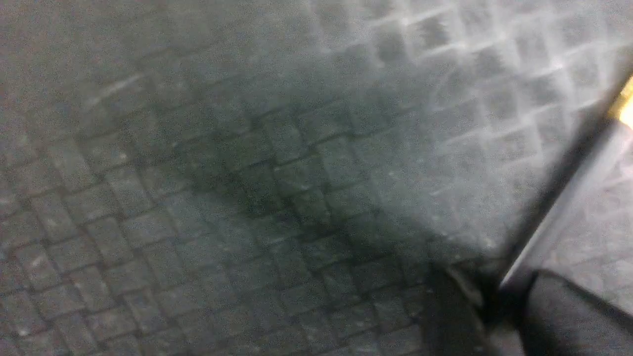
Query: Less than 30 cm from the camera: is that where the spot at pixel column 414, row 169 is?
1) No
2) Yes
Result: 2
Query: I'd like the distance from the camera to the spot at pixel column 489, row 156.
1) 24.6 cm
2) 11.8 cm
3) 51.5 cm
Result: 2
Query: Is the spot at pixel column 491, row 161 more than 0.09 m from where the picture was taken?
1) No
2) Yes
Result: 2
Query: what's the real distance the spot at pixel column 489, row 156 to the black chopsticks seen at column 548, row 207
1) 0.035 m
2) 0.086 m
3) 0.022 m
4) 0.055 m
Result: 3
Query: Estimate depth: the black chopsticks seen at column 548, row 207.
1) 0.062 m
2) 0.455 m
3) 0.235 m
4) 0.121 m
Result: 4
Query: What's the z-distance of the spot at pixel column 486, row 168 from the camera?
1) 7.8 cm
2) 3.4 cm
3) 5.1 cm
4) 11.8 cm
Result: 4
